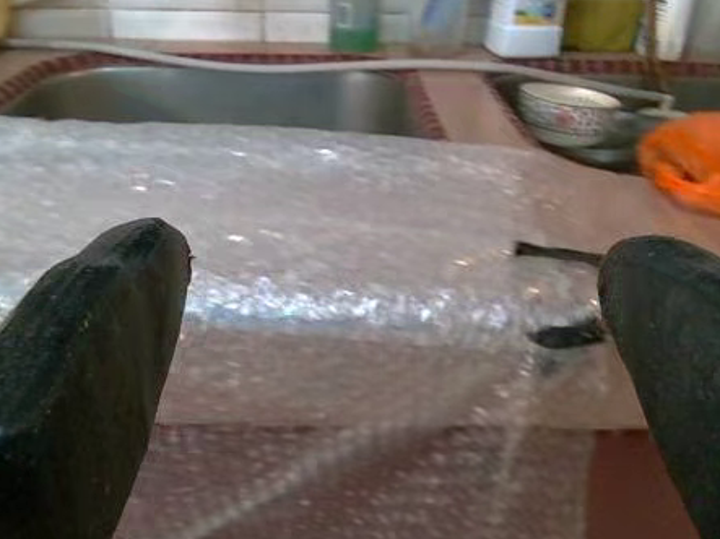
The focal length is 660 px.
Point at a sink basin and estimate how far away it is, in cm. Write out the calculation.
Position in the image: (363, 103)
Edges: (31, 87), (420, 105)
Size in the image = sqrt((420 - 31)**2 + (105 - 87)**2) = 389 px
Physical size ~ 41.2 cm
Depth = focal length * physical size / size in the image = 660 * 41.2 / 389 = 69.9 cm
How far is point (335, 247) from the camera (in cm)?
32.7
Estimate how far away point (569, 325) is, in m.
0.302
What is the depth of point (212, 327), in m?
0.300
